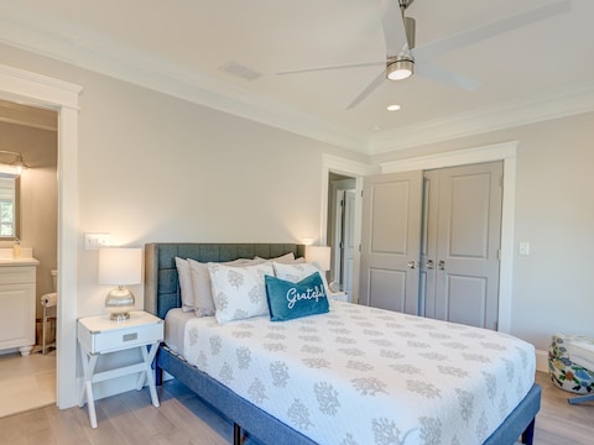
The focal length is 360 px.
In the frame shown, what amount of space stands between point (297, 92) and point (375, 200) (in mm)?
2048

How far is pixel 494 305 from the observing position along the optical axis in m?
4.04

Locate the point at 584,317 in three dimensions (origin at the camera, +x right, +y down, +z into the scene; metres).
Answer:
(2.55, 0.84, 3.53)

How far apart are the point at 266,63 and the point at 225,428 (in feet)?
8.82

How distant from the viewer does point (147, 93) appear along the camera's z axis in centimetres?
282

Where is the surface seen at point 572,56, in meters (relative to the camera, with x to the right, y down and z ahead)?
(2.03, -1.24, 2.90)

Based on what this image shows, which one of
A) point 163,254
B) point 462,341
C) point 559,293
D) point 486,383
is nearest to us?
point 486,383

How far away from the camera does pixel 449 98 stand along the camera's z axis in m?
3.70

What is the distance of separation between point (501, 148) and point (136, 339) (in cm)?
395

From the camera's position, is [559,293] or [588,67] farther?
[559,293]

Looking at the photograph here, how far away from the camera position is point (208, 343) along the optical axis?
231 cm

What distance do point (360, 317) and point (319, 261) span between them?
120cm

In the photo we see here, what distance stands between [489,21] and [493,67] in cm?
76

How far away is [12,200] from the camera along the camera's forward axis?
359 cm

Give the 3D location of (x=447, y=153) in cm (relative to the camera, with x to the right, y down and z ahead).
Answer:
(174, -81, 443)

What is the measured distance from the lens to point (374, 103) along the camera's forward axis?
3804 mm

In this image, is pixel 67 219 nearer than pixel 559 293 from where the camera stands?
Yes

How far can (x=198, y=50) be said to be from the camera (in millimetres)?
2628

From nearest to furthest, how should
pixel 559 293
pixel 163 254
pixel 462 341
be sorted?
1. pixel 462 341
2. pixel 163 254
3. pixel 559 293

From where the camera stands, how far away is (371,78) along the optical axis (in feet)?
10.4

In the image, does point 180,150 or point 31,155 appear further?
point 31,155

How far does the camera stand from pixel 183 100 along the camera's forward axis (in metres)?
3.06

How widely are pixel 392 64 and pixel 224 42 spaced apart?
4.04 feet
